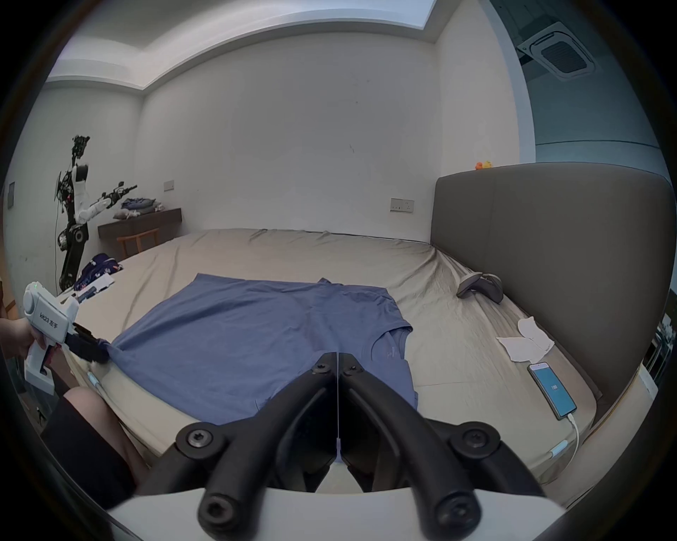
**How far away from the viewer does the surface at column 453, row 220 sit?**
100.6 cm

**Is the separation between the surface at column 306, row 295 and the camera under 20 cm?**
nope

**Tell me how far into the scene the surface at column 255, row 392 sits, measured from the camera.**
25.5 cm

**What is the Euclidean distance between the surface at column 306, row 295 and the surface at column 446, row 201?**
104.4 cm

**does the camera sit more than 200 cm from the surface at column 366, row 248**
nope

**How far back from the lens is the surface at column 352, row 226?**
143.9 cm

